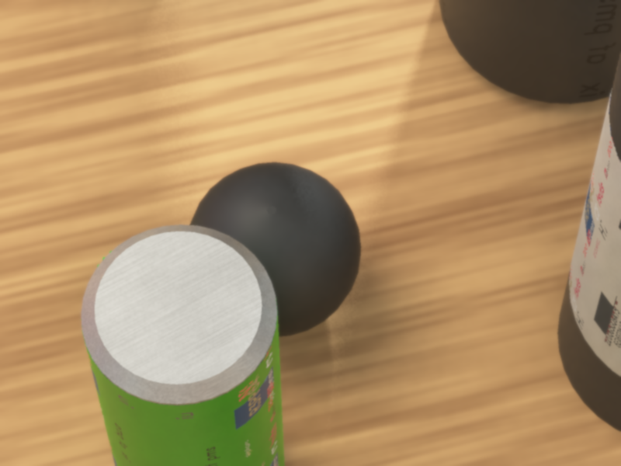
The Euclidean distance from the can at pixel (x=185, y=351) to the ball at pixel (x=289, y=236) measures 110 mm.
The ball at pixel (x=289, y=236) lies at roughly 699 mm from the camera.
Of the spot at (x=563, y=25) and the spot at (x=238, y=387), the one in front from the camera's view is the spot at (x=238, y=387).
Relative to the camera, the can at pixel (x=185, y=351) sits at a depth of 596 mm.
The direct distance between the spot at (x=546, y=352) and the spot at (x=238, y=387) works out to 173 mm.
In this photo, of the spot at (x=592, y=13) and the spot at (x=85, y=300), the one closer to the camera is the spot at (x=85, y=300).
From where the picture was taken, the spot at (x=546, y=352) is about 741 mm away.
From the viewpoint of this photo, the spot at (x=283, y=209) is 701 mm away.
